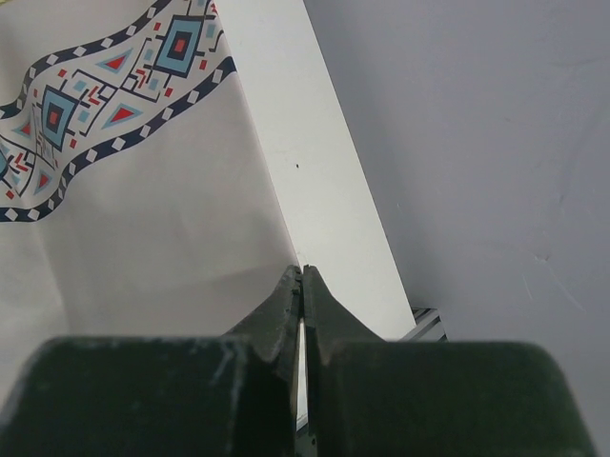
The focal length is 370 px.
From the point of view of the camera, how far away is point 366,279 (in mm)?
466

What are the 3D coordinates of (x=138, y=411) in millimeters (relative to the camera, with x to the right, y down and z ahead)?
(-14, 15, 30)

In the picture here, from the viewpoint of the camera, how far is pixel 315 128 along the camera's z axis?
0.456 meters

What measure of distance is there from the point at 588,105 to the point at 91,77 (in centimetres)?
39.5

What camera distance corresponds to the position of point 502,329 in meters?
0.467

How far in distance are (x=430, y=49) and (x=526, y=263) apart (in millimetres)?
264

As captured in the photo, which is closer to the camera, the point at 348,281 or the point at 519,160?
the point at 519,160

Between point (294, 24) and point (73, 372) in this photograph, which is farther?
point (294, 24)

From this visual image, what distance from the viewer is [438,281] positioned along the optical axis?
0.513 m

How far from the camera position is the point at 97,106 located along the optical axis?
216 mm

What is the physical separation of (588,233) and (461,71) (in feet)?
0.687

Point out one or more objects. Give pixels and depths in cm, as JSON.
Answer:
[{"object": "placemat", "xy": [142, 219], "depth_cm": 21.8}]

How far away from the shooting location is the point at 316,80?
471 millimetres

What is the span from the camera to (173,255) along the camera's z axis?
0.692ft

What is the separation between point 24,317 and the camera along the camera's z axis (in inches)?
10.28

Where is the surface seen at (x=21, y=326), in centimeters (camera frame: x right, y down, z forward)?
(-20.2, 6.7, 26.0)

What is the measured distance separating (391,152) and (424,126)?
0.060 meters

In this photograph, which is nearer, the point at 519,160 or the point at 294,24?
the point at 519,160
